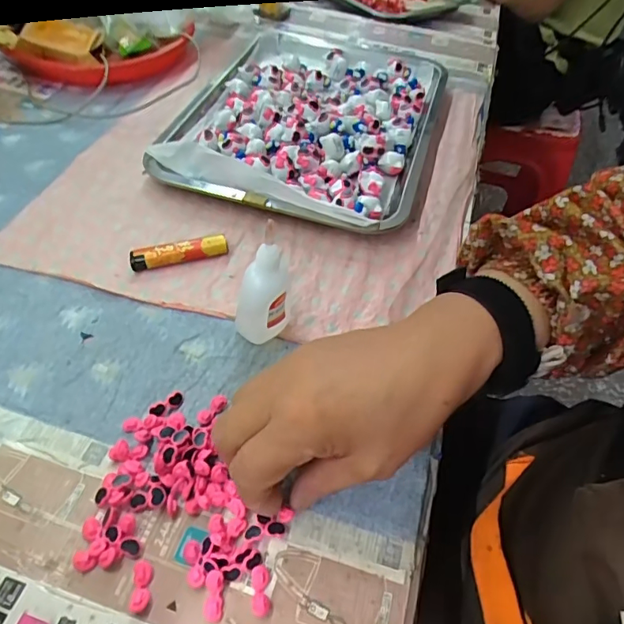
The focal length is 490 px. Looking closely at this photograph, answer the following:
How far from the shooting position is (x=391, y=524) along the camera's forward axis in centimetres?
29.4

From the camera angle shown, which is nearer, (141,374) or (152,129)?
(141,374)

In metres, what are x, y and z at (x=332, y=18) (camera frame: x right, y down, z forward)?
(0.029, -0.428, 0.712)

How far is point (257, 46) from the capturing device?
65.3 cm

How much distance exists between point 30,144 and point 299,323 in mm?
357

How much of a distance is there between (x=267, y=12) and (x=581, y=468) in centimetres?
74.1

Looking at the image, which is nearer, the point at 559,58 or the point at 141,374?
the point at 141,374

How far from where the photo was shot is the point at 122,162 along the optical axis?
1.605 ft

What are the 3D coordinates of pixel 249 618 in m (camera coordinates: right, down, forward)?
(-0.033, 0.162, 0.259)

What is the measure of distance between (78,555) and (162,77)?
54.4 cm

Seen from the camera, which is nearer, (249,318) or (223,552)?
(223,552)

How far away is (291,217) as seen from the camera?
44.2 cm

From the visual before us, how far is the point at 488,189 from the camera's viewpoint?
4.463ft

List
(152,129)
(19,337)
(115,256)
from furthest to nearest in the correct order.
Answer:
(152,129) → (115,256) → (19,337)

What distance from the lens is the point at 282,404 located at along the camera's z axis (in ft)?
0.803

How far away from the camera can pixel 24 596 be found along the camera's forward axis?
0.260 metres

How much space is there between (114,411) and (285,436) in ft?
0.512

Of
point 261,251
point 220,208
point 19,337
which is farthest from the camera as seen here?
point 220,208

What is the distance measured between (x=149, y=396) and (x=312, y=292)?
0.496 feet

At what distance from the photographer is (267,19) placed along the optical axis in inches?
29.57

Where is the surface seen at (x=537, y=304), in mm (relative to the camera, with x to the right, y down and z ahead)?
(122, -4, 265)

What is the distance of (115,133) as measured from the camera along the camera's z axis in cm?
52.9

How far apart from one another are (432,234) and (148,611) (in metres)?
0.361
